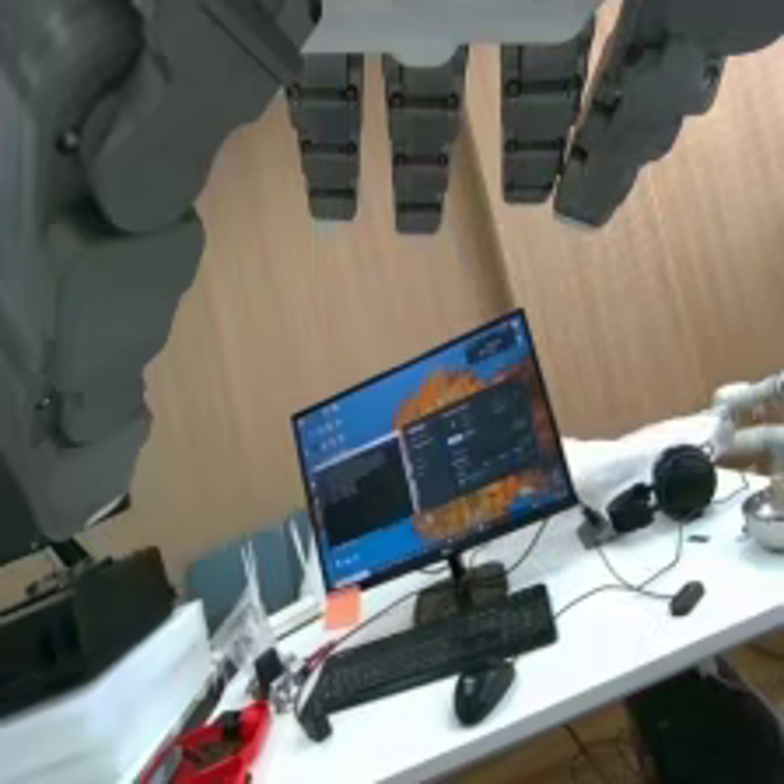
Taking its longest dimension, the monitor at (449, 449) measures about 54 centimetres.
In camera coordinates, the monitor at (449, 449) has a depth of 102 centimetres.
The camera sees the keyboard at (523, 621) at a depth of 79 centimetres.
